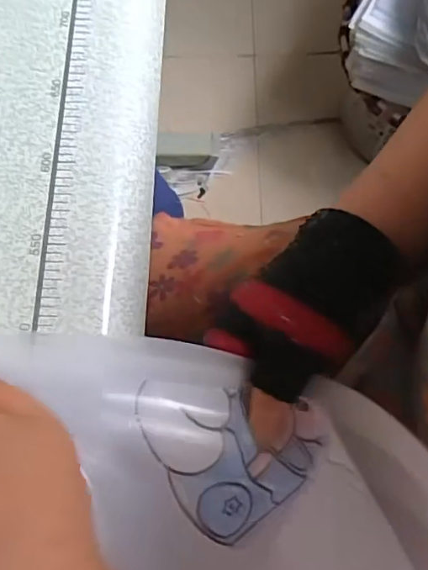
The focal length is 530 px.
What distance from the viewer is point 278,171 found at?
1.134 meters

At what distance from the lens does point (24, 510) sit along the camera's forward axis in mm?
194

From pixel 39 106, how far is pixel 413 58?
2.107ft

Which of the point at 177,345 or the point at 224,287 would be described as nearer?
the point at 177,345

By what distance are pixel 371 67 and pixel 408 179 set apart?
598mm

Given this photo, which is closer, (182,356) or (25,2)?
(182,356)

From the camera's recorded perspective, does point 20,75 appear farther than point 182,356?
Yes

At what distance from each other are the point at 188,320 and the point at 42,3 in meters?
0.241

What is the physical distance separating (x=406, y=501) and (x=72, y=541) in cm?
16.2

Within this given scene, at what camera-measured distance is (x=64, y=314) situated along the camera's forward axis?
10.50 inches

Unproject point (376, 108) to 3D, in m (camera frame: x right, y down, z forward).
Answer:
(0.278, -0.306, 0.932)

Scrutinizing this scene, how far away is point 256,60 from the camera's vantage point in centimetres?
126.5

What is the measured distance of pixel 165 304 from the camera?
427 millimetres

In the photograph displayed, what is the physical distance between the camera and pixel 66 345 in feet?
0.858

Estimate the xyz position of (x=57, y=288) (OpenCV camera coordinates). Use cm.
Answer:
(-8.2, 0.2, 27.1)

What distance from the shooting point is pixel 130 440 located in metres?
0.248

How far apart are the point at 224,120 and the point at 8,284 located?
115.6 cm

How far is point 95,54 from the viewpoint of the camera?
31.7 cm

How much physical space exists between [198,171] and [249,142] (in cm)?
12.9

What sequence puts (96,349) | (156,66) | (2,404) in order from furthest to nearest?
1. (156,66)
2. (96,349)
3. (2,404)

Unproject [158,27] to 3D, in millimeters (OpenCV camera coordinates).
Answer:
(-38, -173, 354)

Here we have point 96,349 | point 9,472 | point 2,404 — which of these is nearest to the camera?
point 9,472

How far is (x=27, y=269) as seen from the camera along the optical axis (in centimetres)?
27.4
